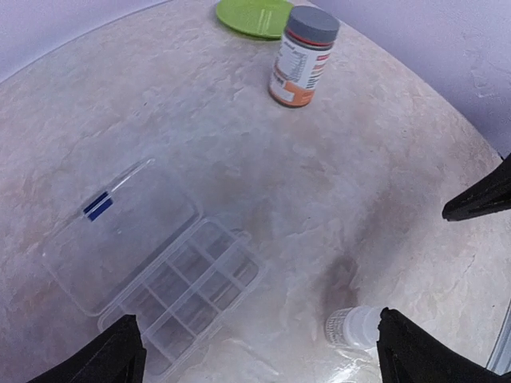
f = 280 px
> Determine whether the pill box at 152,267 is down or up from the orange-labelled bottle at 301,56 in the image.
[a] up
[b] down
[b] down
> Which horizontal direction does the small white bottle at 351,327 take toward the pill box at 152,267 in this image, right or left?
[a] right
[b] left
[b] left
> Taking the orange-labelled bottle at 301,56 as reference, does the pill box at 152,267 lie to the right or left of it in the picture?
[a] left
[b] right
[a] left
